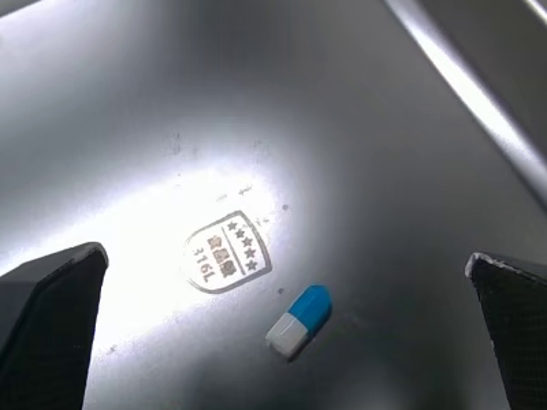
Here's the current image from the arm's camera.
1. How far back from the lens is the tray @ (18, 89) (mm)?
approximately 173 mm
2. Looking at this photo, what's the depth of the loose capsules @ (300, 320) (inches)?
approximately 5.3 in
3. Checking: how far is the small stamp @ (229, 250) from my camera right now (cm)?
approximately 14.8 cm
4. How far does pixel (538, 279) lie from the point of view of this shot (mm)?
approximately 82 mm
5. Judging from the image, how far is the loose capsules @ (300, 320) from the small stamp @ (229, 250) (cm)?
approximately 2.9 cm
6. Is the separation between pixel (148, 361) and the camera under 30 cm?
yes
